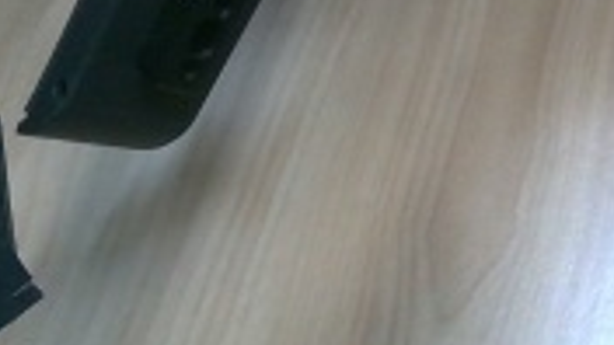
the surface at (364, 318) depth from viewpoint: 7.9 inches.
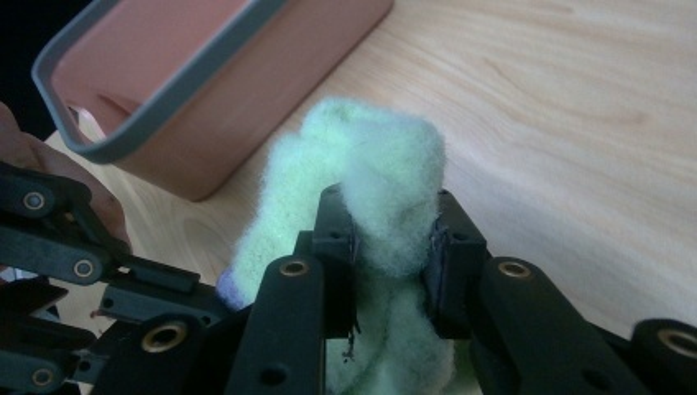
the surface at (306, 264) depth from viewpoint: 2.8 inches.
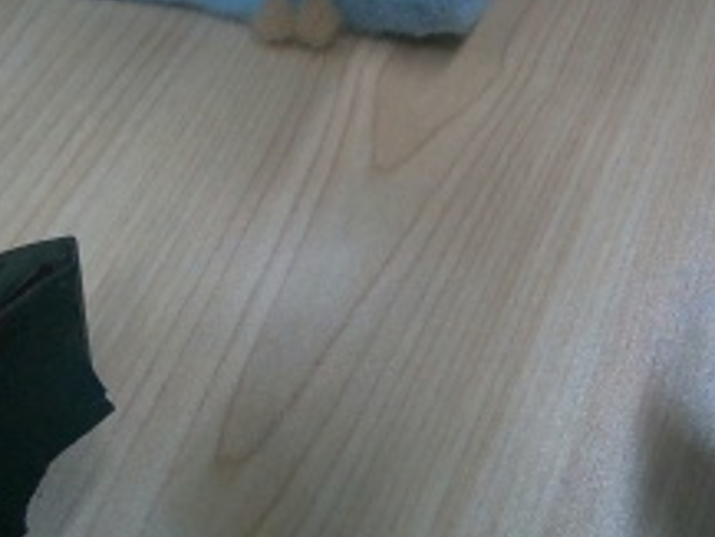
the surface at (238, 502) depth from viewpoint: 4.3 inches.
